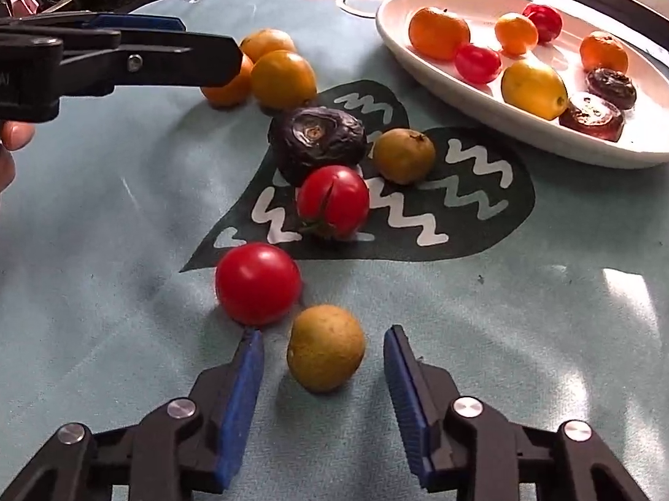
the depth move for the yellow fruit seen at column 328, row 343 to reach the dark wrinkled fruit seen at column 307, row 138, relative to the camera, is farther
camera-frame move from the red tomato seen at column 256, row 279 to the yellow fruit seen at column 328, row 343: 2.4 centimeters to the right, 1.7 centimeters down and 1.6 centimeters back
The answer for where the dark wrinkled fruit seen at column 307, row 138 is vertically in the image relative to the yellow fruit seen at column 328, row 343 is up.
